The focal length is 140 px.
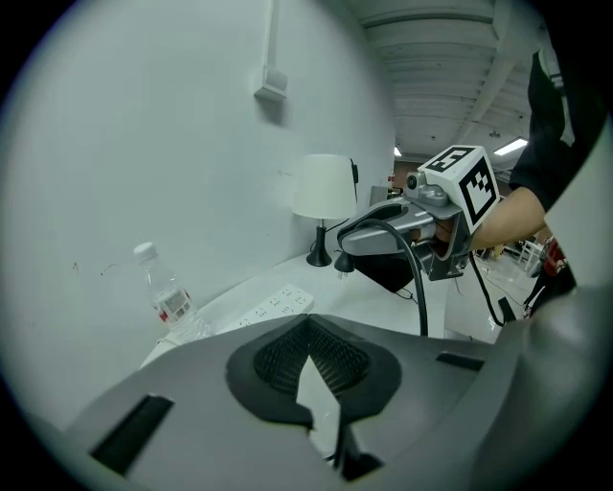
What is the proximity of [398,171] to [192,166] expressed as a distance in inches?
227.95

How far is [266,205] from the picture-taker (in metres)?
0.410

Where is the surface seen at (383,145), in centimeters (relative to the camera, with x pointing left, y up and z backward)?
(-71.3, 95.0, -110.1)

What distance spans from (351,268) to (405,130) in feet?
14.601

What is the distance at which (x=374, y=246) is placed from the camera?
148mm

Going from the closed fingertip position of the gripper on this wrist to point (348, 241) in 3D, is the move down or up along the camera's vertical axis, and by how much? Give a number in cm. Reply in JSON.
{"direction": "up", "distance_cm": 5.9}

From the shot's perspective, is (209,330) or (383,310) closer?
(209,330)

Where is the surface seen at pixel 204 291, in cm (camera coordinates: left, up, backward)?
(26.8, -11.6, -32.2)

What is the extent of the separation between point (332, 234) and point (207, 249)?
558 mm

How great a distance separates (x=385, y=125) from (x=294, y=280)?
5.327 ft

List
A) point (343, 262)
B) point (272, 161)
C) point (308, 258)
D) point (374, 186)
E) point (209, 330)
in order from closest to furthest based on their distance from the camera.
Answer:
point (343, 262) < point (209, 330) < point (272, 161) < point (308, 258) < point (374, 186)

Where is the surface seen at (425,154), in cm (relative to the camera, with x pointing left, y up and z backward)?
(-398.3, 309.1, -357.0)

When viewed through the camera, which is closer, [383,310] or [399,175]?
[383,310]

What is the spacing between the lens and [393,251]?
14.3 cm

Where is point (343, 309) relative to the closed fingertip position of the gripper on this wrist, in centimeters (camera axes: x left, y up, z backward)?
(-8.2, -10.4, -22.9)

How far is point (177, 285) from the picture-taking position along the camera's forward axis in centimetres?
17.6

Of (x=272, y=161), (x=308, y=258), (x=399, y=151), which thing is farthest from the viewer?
(x=399, y=151)

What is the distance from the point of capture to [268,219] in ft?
1.410

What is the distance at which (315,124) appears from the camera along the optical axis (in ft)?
1.464

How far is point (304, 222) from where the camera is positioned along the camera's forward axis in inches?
22.03

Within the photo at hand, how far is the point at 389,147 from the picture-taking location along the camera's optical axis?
1.274 metres

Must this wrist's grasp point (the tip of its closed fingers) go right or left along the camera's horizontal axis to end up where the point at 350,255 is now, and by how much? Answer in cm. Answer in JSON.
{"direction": "right", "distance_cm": 4.7}

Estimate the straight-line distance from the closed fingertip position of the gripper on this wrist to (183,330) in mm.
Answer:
238

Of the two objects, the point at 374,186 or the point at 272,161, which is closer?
the point at 272,161

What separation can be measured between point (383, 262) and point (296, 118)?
0.605 metres

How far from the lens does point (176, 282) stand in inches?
6.96

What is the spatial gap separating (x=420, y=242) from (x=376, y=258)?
1.496 ft
